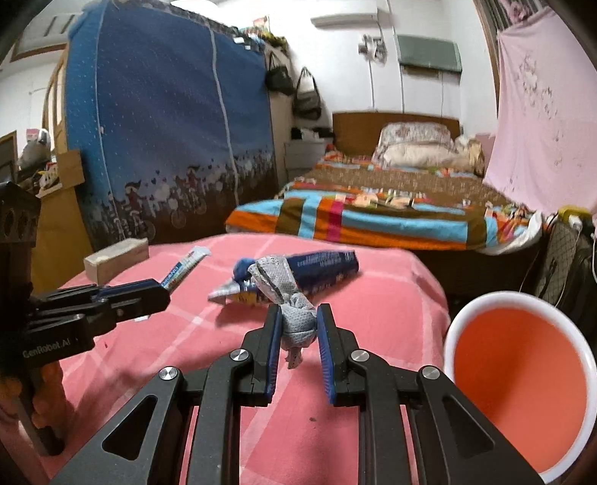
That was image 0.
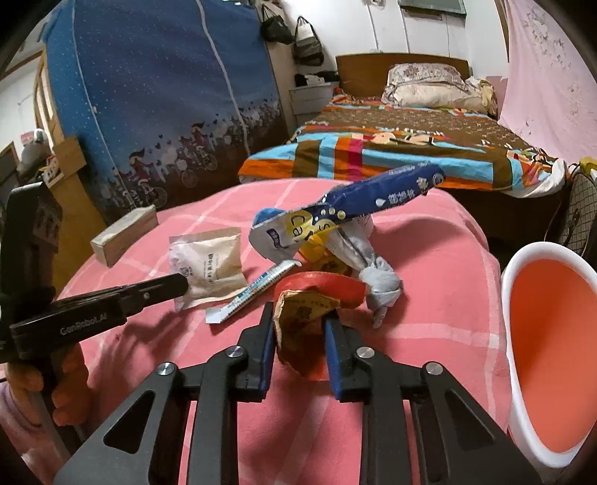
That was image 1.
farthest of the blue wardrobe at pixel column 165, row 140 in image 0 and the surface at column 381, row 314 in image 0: The blue wardrobe at pixel column 165, row 140 in image 0
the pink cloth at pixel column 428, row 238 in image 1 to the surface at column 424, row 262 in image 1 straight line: 1 inch
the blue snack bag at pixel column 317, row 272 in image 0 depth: 9 inches
